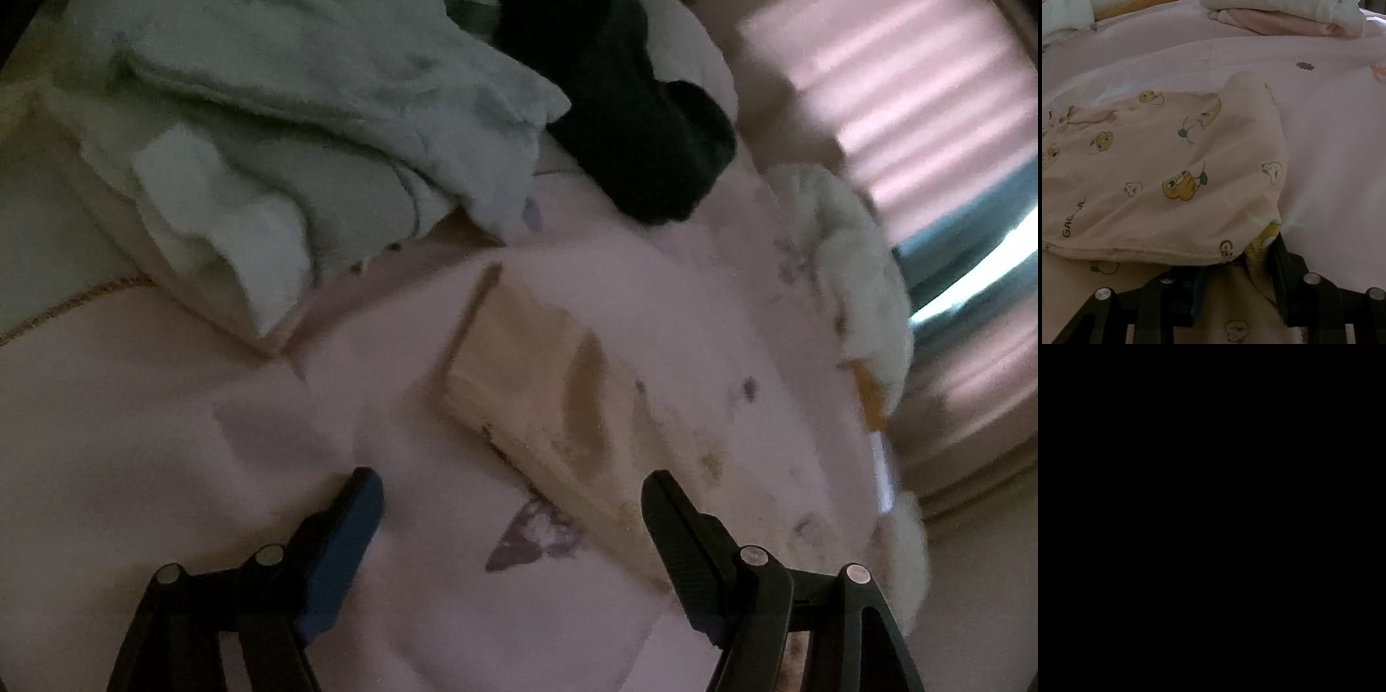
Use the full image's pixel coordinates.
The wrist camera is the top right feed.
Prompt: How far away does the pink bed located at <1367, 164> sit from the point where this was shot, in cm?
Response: About 12.5 centimeters

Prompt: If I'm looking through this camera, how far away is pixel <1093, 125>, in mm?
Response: About 197 millimeters

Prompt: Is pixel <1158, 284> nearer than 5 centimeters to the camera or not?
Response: No

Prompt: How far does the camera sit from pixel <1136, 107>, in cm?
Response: About 20.3 centimeters

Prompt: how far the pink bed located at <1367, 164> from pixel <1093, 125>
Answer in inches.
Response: About 9.6 inches

